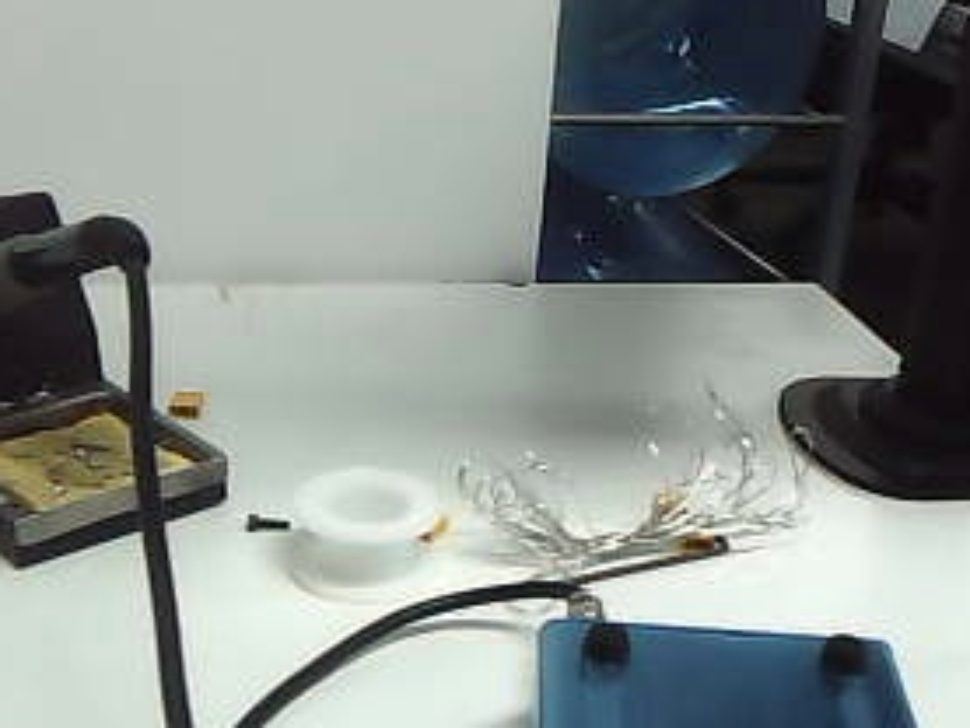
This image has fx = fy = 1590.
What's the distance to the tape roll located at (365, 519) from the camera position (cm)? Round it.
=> 49
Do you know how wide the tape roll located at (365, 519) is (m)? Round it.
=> 0.04
